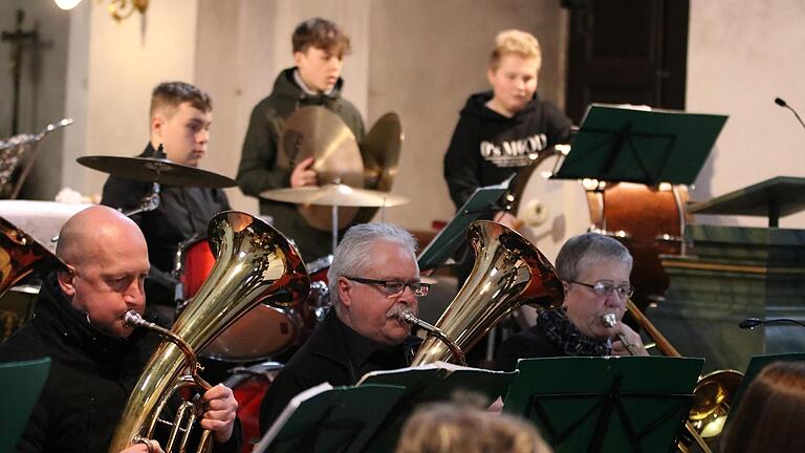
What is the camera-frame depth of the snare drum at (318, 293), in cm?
1121.1
